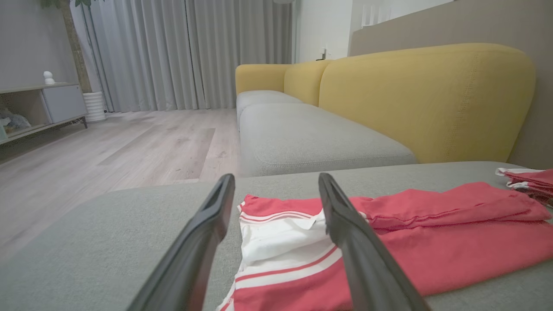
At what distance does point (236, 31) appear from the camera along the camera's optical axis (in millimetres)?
3138

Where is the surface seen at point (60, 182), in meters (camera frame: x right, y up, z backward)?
(-1.244, -0.105, -1.158)

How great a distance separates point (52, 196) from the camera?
1.03 meters

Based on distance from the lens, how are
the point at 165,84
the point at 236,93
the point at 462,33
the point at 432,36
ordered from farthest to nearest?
the point at 165,84, the point at 236,93, the point at 432,36, the point at 462,33

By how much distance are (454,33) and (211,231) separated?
1.26m

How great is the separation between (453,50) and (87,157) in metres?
2.17

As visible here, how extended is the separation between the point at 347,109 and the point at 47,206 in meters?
1.61

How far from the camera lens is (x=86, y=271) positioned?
22.4 cm

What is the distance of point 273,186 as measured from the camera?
1.288 feet

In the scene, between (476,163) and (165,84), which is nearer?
(476,163)

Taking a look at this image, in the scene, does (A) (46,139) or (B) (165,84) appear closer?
(A) (46,139)

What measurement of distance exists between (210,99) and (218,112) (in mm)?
442

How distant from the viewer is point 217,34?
3.10 metres

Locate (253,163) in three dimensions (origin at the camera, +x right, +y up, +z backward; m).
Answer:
(-0.071, 0.004, -0.654)

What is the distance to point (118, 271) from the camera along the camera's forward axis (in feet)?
0.73

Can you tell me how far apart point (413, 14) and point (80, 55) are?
130.56 inches

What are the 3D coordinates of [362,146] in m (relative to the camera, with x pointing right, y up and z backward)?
(0.277, 0.059, -0.679)

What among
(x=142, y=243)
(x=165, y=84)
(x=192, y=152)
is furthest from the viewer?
(x=165, y=84)

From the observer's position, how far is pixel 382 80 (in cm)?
90.2

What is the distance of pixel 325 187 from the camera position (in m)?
0.10

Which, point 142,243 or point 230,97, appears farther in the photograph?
point 230,97

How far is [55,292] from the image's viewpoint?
0.20 meters

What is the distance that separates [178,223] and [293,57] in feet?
11.66
